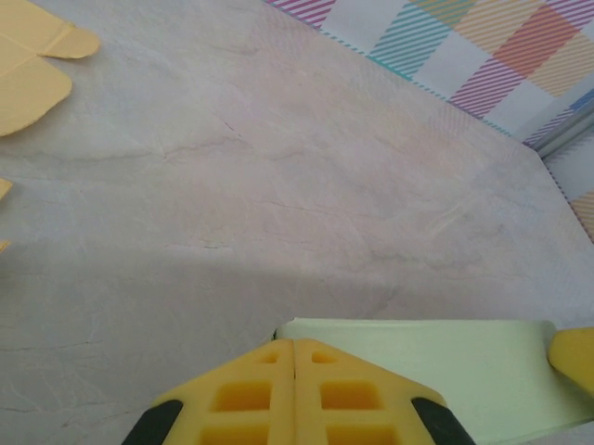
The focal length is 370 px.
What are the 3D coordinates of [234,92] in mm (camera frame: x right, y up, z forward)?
(-50, 116, 319)

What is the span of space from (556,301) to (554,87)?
415 mm

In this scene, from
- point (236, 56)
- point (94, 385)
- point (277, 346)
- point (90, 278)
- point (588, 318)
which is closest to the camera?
point (277, 346)

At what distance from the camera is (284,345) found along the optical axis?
0.086m

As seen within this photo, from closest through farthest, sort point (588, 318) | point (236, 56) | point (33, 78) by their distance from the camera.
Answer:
point (33, 78) → point (236, 56) → point (588, 318)

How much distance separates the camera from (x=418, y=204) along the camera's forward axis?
1.208ft

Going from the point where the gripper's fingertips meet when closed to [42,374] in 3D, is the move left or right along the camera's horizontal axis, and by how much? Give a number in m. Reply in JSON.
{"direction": "left", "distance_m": 0.104}

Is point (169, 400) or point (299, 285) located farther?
point (299, 285)

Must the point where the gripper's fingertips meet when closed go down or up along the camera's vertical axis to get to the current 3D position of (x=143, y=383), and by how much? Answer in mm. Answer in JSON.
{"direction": "down", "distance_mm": 38}

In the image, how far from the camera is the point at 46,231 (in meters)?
0.181

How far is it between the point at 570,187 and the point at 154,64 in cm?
73.7

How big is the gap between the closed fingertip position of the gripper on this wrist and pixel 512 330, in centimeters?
10.8

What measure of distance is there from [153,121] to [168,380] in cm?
17.2

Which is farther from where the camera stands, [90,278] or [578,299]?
[578,299]

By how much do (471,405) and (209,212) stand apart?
17.5 centimetres

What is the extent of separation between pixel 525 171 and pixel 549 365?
535mm

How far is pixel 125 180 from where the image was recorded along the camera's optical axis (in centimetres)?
21.9

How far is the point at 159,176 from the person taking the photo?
232mm

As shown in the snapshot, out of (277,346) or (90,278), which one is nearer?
(277,346)

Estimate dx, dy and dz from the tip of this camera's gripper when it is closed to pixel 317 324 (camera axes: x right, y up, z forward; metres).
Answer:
(0.007, 0.006, 0.013)

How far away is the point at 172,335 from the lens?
0.184 meters

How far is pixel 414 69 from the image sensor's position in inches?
22.62

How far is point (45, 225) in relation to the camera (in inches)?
7.16

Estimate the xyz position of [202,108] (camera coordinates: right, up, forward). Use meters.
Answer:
(-0.070, 0.091, 0.288)

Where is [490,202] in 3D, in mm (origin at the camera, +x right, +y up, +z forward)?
(250, 27, 456)

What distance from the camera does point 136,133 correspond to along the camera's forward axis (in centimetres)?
24.2

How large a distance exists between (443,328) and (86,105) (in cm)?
24.3
